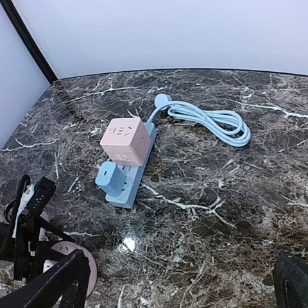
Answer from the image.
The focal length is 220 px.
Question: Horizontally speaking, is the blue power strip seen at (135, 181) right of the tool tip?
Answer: no

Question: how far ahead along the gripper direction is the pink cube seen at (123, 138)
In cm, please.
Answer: 25

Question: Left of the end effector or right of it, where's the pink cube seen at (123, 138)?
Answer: left

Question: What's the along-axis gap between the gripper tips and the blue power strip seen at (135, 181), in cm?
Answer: 24

